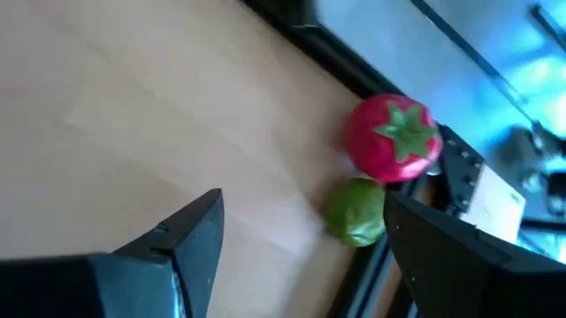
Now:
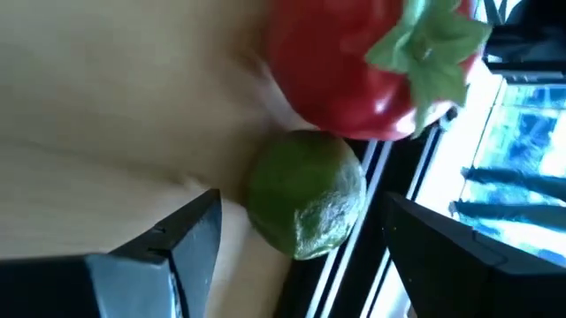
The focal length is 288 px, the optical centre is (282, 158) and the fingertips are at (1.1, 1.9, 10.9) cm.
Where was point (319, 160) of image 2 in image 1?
[362, 187]
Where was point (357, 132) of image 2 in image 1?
[383, 175]
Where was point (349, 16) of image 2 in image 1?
[371, 121]
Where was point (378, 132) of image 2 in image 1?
[394, 175]
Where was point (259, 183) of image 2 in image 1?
[332, 202]
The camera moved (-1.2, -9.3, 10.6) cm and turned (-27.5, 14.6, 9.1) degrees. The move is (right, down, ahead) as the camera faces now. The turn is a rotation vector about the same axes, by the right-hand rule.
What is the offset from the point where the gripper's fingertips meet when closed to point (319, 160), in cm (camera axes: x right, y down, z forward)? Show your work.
Same point in image 1: (362, 187)
Lens distortion: small
Corrected for the turn = (362, 187) rotated by (27.5, -14.6, -9.1) degrees = (281, 37)
Disparity in y = 37 - 160 = -123 px
Pixels from centre = 37 - 158 = -121 px
Depth = (focal length · move down - pixels from centre · move ahead) / disparity = (288 · (-9.3) - (-121) · 10.6) / (-123) = (-2678.4 - (-1282.6)) / (-123) = -1395.8 / (-123) = 11.3 cm
Right of the camera = (x - centre x) · depth / focal length = (319 - 282) · 11.3 / 288 = 1.5 cm
Down from the camera = (y - centre y) · depth / focal length = (160 - 158) · 11.3 / 288 = 0.1 cm
From the fingertips = (right, down, depth) - fingertips = (1.5, 0.1, 11.3) - (1.1, 1.9, 10.9) = (0.4, -1.8, 0.4) cm
Between the fingers? maybe
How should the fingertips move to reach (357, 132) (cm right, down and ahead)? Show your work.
Same point in image 1: (383, 175)
Lens distortion: small
Corrected for the turn = (383, 175) rotated by (27.5, -14.6, -9.1) degrees = (301, 20)
Disparity in y = 20 - 132 = -112 px
Pixels from centre = 20 - 158 = -138 px
Depth = (focal length · move down - pixels from centre · move ahead) / disparity = (288 · (-9.3) - (-138) · 10.6) / (-112) = (-2678.4 - (-1462.8)) / (-112) = -1215.6 / (-112) = 10.9 cm
Right of the camera = (x - centre x) · depth / focal length = (357 - 282) · 10.9 / 288 = 2.8 cm
Down from the camera = (y - centre y) · depth / focal length = (132 - 158) · 10.9 / 288 = -1.0 cm
From the fingertips = (right, down, depth) - fingertips = (2.8, -1.0, 10.9) - (1.1, 1.9, 10.9) = (1.7, -2.9, 0.0) cm
Between the fingers? no
